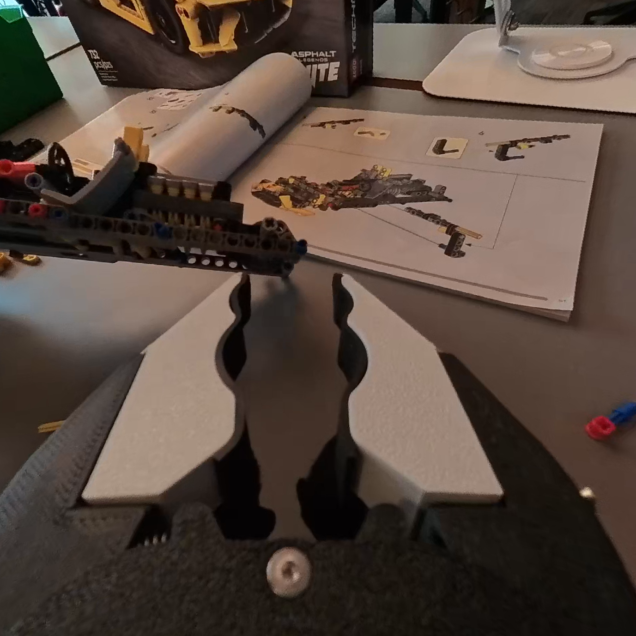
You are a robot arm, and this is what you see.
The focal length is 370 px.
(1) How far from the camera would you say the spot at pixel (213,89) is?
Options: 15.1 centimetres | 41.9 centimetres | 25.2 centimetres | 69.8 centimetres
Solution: 41.9 centimetres
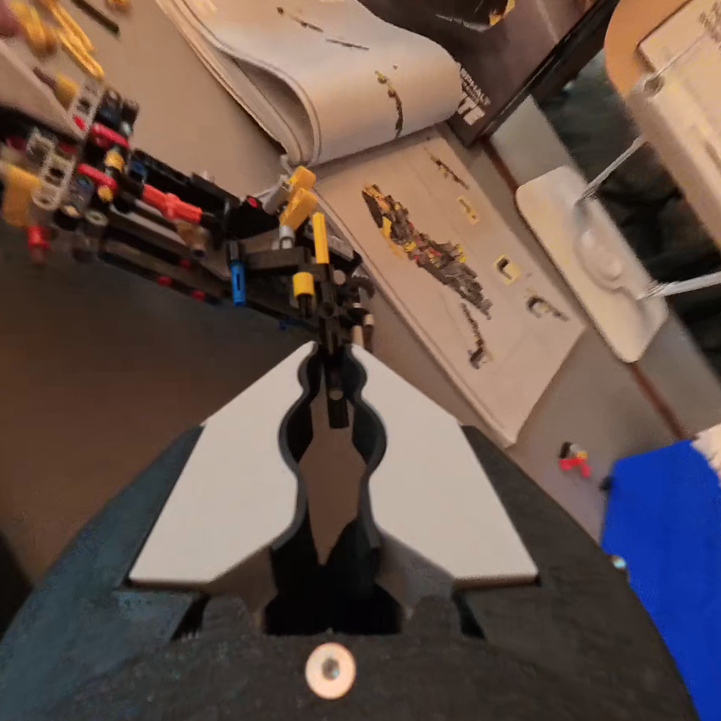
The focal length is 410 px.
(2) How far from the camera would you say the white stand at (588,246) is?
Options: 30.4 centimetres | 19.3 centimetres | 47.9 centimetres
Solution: 47.9 centimetres
